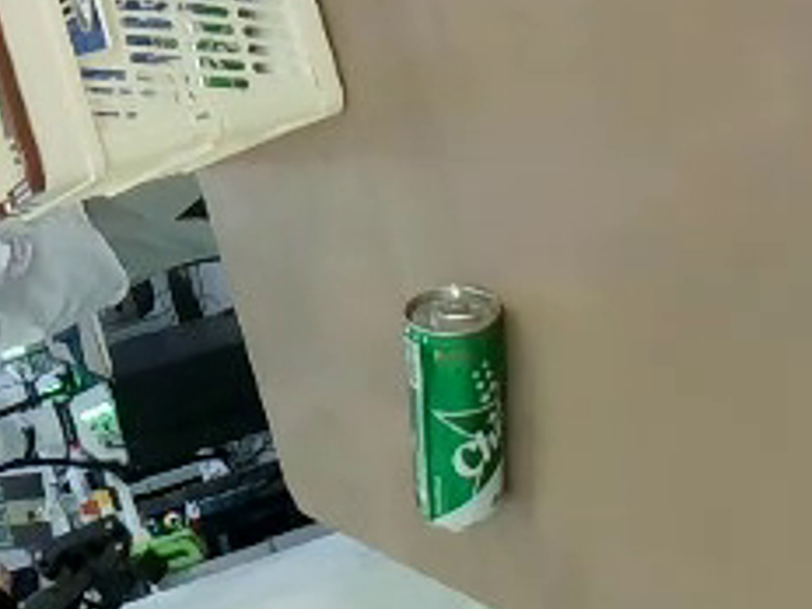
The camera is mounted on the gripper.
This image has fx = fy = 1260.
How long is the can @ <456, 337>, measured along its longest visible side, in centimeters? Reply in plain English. Along its longest axis, the can @ <456, 337> measures 13.9 cm.
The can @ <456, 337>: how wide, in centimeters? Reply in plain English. The can @ <456, 337> has a width of 5.0 cm.
